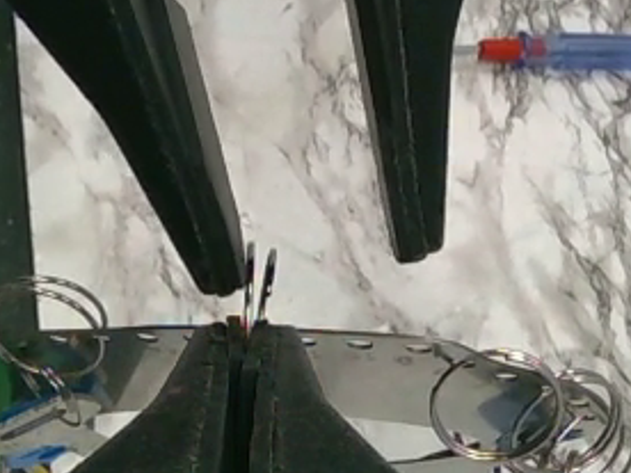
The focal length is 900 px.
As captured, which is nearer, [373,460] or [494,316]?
[373,460]

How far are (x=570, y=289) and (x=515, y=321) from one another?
0.133ft

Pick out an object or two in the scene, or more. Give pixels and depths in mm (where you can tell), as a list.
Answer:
- keyring (469,366)
- red-and-blue screwdriver (565,51): 567 mm

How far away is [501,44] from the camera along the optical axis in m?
0.556

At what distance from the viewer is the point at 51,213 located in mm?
478

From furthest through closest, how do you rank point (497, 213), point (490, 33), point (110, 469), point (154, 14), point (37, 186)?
point (490, 33), point (497, 213), point (37, 186), point (154, 14), point (110, 469)

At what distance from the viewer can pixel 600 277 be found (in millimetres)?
514

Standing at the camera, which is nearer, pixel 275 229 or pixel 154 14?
pixel 154 14

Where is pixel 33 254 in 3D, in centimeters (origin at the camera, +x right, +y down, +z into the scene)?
(-14.9, 1.0, 46.9)

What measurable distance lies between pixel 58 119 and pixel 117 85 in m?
0.412

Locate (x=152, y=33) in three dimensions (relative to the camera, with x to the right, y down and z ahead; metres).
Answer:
(-0.021, -0.026, 0.116)

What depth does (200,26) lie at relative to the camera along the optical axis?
54.9cm

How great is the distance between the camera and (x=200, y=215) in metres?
0.129

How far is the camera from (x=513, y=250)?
1.681ft

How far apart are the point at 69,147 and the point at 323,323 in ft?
0.565

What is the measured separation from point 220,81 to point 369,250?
0.450 feet

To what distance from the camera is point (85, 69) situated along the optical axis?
4.34 inches

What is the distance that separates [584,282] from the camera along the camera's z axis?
1.675ft
